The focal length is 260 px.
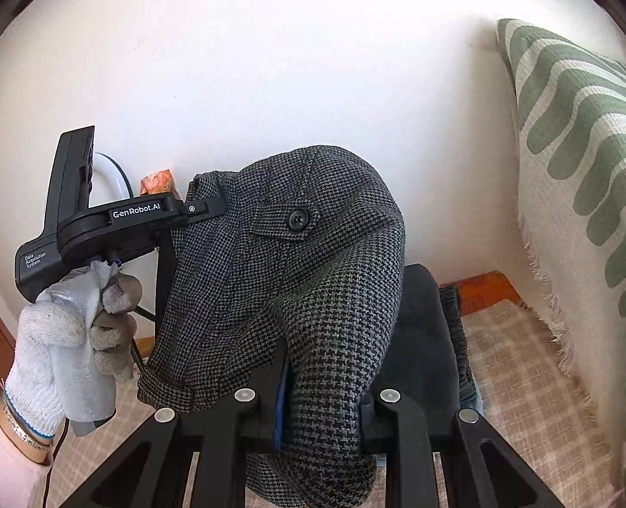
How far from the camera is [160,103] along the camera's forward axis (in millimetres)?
272

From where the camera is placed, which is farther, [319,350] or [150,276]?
[150,276]

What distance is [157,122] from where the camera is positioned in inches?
11.31

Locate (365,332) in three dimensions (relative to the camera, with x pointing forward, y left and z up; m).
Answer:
(0.091, -0.019, -0.028)

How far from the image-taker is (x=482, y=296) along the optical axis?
343mm

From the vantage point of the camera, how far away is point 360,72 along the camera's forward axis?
0.770 feet

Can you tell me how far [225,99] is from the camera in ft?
0.879

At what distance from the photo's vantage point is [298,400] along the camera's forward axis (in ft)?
0.255

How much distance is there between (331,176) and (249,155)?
0.558ft

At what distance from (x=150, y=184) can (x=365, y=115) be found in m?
0.272

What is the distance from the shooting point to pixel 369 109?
0.255 m

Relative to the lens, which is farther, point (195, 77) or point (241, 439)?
point (195, 77)

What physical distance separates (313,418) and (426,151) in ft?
0.942

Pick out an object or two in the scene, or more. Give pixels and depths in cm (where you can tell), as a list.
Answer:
- pants (309, 257): 15.7 cm
- dark folded garment (425, 343)
- checked bedcover (524, 385): 19.8 cm

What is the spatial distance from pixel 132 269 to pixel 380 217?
1.550ft

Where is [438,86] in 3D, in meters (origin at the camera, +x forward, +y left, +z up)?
(0.225, -0.136, 0.188)

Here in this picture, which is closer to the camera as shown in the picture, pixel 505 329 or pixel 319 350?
pixel 319 350

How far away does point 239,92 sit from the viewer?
0.861ft
